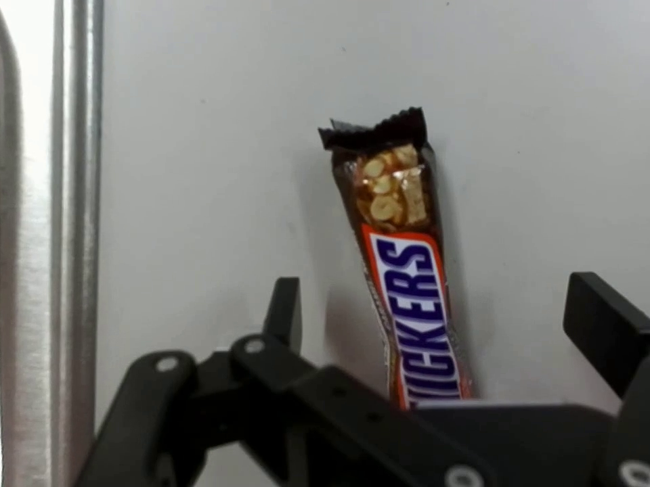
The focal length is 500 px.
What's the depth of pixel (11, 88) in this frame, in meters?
0.16 meters

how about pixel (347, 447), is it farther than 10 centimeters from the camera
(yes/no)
no

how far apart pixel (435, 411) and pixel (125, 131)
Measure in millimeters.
139 millimeters

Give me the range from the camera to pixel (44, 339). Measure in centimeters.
18 centimeters

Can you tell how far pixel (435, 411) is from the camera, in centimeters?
9 centimeters

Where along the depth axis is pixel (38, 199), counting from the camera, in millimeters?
169 millimeters

